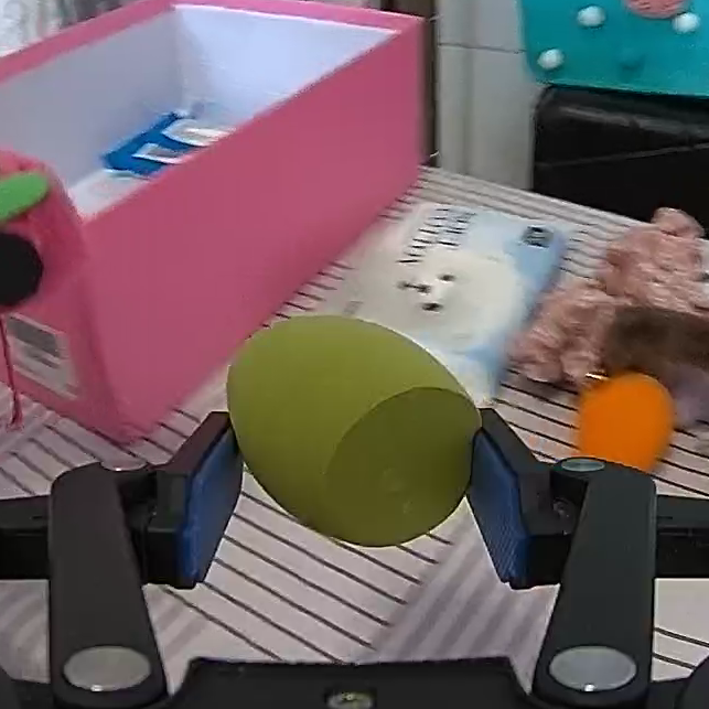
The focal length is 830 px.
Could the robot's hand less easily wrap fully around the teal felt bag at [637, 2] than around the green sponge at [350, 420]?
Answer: yes
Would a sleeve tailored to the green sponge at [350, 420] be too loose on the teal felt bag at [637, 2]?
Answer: no
